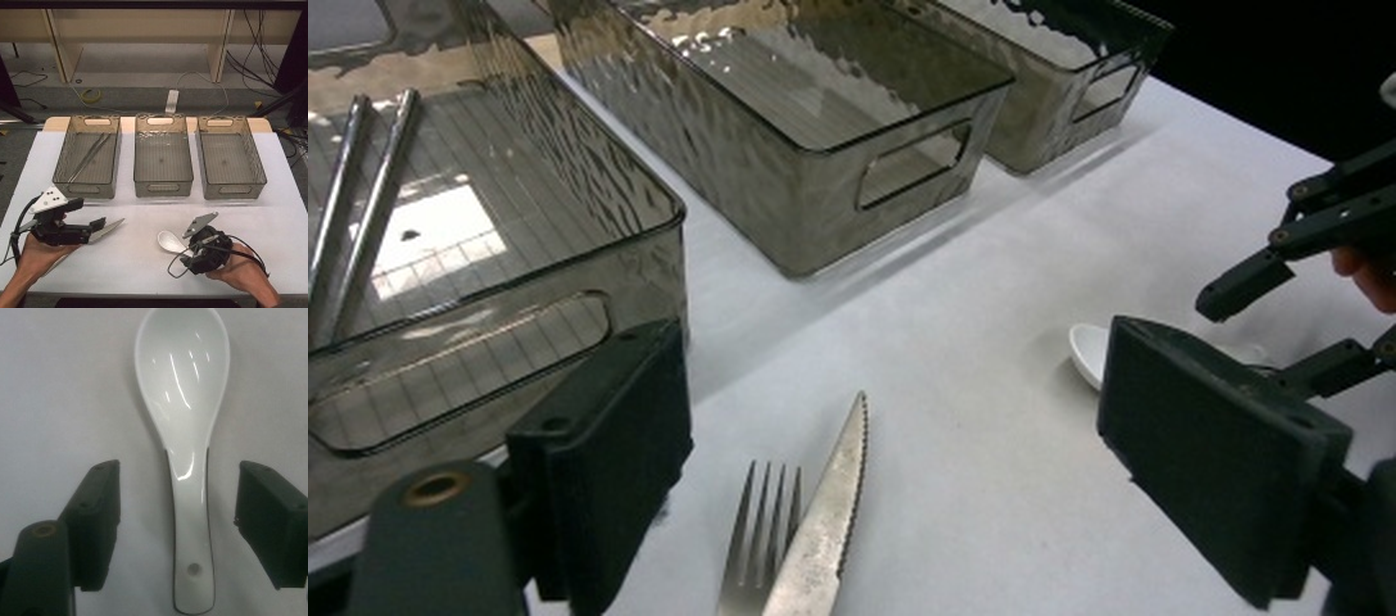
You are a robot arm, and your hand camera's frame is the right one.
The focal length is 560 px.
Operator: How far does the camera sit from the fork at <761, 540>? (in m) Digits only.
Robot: 0.196
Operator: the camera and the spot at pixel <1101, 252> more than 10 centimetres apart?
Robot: Yes
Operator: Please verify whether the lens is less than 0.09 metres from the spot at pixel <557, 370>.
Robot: No
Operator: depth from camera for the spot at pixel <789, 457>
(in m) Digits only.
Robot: 0.219
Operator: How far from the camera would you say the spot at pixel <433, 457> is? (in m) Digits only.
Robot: 0.182
